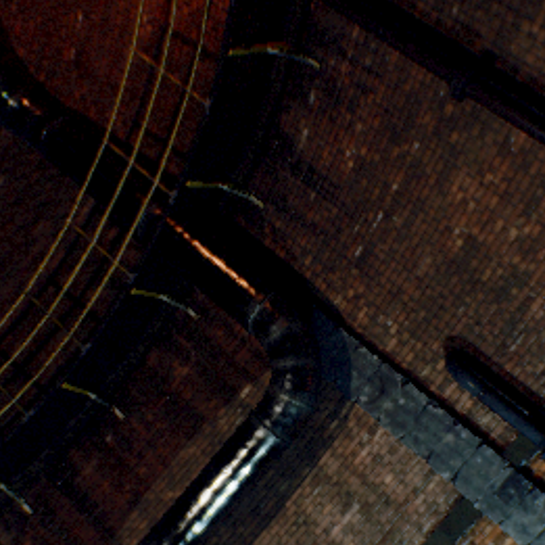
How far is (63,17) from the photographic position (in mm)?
9868

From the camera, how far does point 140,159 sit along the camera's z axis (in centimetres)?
1004

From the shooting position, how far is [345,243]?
8537 mm

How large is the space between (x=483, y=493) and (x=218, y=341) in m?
4.15

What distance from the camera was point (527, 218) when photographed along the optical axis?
710cm

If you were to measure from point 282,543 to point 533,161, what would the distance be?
5.58 meters

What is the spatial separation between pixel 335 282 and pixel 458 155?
2212 millimetres

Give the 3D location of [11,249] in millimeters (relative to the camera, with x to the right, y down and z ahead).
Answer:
(-3977, -265, 10636)

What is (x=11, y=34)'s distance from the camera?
10116 mm

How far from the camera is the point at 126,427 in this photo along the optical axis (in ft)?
31.7

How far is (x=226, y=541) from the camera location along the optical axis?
872 centimetres

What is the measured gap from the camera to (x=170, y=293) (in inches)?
384

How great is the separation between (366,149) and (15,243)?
570 cm

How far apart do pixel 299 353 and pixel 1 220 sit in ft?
18.4

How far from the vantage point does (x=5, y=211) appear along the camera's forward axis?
10.6 metres

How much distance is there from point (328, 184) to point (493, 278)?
237 cm

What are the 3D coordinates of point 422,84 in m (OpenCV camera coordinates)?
(1.62, -1.92, 7.46)

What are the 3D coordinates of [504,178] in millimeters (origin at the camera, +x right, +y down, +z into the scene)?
(2439, -931, 7150)
